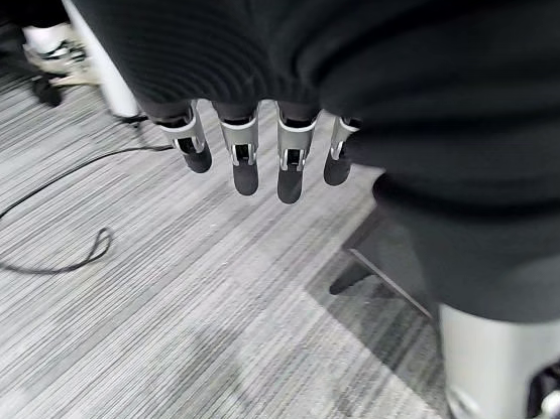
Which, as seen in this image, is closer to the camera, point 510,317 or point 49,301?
point 510,317

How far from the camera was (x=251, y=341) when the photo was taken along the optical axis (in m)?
0.586

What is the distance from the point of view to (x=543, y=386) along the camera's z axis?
0.096 m

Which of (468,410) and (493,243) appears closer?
(493,243)

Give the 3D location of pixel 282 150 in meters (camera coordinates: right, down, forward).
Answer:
(0.001, -0.030, 0.164)

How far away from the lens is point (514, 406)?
99 millimetres

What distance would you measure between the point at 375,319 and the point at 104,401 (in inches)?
20.45

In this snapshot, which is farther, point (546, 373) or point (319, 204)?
point (319, 204)

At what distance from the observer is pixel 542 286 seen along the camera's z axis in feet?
0.236

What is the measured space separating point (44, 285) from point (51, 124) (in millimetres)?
425

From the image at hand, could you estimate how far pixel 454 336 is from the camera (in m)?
0.094

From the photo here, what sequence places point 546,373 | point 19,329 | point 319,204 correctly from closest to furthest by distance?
point 546,373 → point 19,329 → point 319,204

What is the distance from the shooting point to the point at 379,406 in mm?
559

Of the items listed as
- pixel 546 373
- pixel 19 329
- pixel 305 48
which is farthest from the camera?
pixel 19 329

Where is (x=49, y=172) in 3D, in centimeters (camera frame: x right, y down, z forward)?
(-52.1, -8.2, 72.5)

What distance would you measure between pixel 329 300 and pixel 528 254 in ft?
1.994

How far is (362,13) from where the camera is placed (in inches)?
2.04

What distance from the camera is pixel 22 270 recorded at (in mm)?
599

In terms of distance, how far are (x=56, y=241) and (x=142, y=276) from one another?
19.3 cm

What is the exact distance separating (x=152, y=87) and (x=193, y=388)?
583mm

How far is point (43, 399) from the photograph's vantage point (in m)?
0.504

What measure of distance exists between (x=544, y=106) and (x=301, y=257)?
644 mm

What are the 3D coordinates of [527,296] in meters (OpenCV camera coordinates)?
(0.060, 0.021, 0.075)
